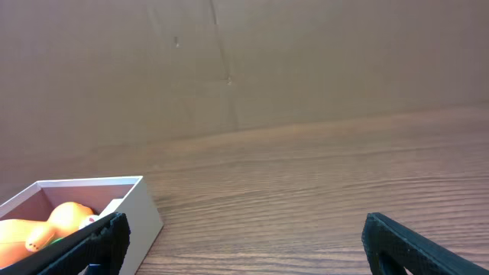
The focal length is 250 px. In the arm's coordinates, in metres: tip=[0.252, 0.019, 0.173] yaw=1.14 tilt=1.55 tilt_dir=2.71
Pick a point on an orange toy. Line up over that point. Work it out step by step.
Orange toy: at (26, 235)
Spot straight below the gripper: below the picture
Error right in the picture ≈ -0.304 m
Error up in the picture ≈ 0.157 m
Picture right, in the arm's axes = (cos(yaw), sin(yaw)) = (cos(1.14), sin(1.14)) = (0.418, 0.909)
Picture up, in the arm's axes = (-sin(yaw), cos(yaw)) = (-0.909, 0.418)
Move = error right · picture right + error up · picture up = -0.304 · (0.418, 0.909) + 0.157 · (-0.909, 0.418) = (-0.270, -0.211) m
Goal = tip + move = (0.252, 0.019) + (-0.270, -0.211) = (-0.018, -0.192) m
Distance to move = √((-0.270)² + (-0.211)²) = 0.343 m
Lined up before the move (within 0.02 m)? 0.343 ≥ 0.02, so no
